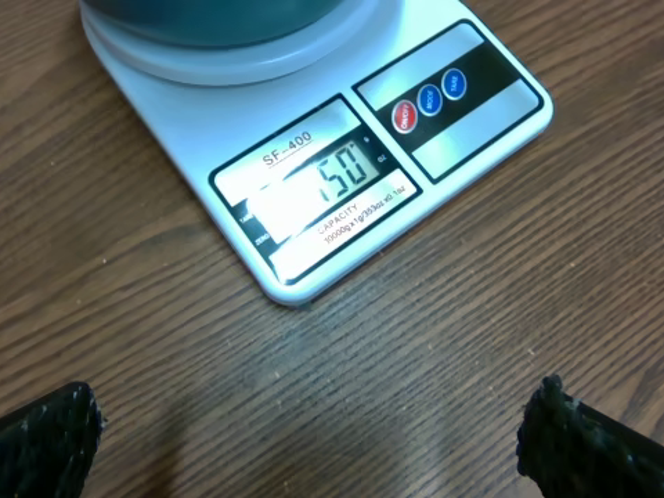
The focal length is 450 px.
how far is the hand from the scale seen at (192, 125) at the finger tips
13.6 centimetres.
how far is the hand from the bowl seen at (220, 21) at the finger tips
13.4 centimetres.
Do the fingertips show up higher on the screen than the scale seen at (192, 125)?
No.
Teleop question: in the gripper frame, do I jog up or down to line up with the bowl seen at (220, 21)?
Up.
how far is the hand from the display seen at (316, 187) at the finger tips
10.2 centimetres.
